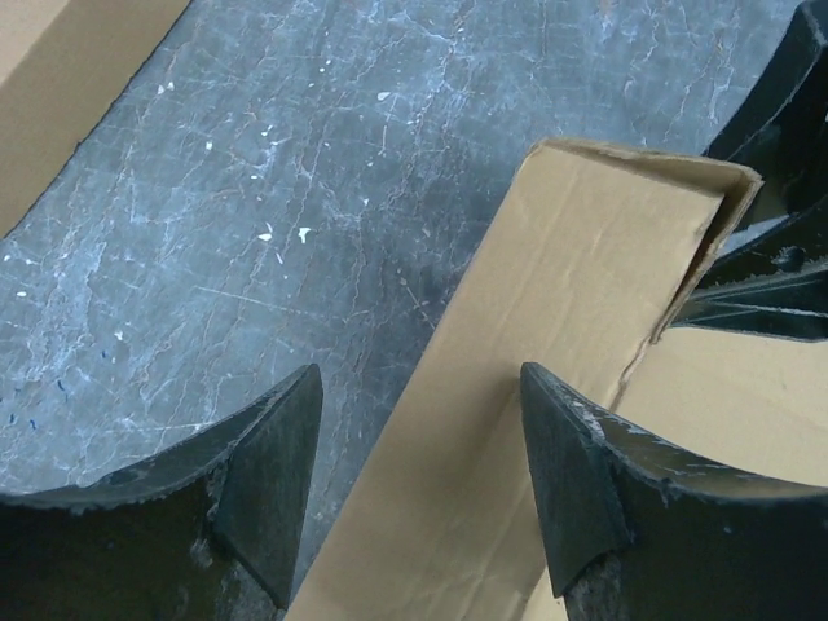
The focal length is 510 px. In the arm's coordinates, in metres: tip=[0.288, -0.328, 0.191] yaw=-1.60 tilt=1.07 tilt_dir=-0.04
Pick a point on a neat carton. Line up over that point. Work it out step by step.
Neat carton: pixel (70, 52)
Spot straight below the gripper: (413, 377)
Gap right in the image ≈ -0.201 m
Gap up in the image ≈ 0.199 m
Image right, in the arm's axes = (cos(yaw), sin(yaw)) = (cos(-1.60), sin(-1.60)) = (-0.029, -1.000)
Image up, in the arm's axes = (-sin(yaw), cos(yaw)) = (1.000, -0.029)
Move = gap right * image right + gap up * image up = -0.201 * (-0.029, -1.000) + 0.199 * (1.000, -0.029) = (0.205, 0.195) m
New position = tip + move = (0.288, -0.328) + (0.205, 0.195) = (0.493, -0.133) m
Length of the move = sqrt(0.205^2 + 0.195^2) = 0.283 m
Lined up before the move (within 0.02 m)? 0.283 >= 0.02, so no
